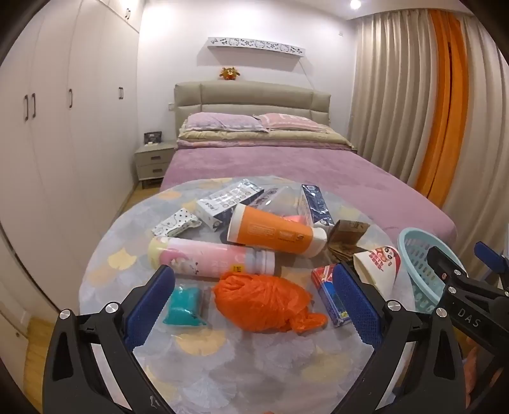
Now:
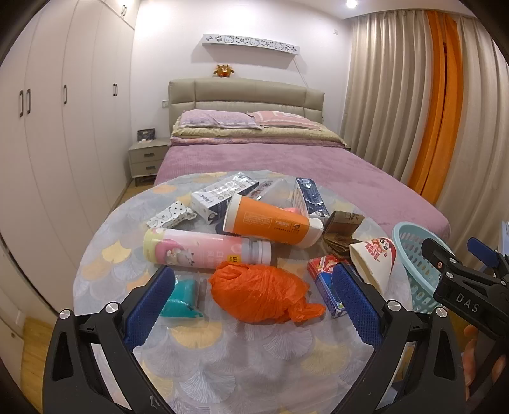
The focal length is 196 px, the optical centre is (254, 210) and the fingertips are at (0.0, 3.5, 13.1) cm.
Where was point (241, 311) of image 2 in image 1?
[244, 321]
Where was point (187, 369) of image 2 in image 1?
[191, 375]
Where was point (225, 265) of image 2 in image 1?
[228, 276]
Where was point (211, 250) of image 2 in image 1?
[215, 259]
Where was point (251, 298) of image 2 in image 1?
[254, 308]
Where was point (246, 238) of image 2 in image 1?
[249, 247]
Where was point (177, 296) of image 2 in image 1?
[181, 305]
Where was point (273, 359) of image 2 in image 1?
[274, 367]
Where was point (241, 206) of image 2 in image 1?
[245, 216]
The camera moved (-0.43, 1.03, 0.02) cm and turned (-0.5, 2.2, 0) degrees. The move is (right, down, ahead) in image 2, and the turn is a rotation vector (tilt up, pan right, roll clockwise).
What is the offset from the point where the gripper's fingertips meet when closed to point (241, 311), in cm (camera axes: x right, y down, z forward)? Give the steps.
Same point in image 1: (244, 321)
Lens distortion: too large to triangulate
Estimated depth ≈ 17.7 cm
Right of the camera ≈ -1.3 cm
Down from the camera ≈ 10.1 cm
Offset = (right, down, depth) − fingertips = (-1.3, 10.1, 17.7) − (0.0, 3.5, 13.1) = (-1.3, 6.6, 4.6) cm
Between the fingers? no
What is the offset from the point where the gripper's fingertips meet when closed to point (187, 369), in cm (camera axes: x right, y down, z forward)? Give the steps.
Same point in image 1: (191, 375)
Lens distortion: too large to triangulate
Estimated depth ≈ 14.1 cm
Right of the camera ≈ -6.8 cm
Down from the camera ≈ 16.0 cm
Offset = (right, down, depth) − fingertips = (-6.8, 16.0, 14.1) − (0.0, 3.5, 13.1) = (-6.8, 12.5, 1.0) cm
Between the fingers? no
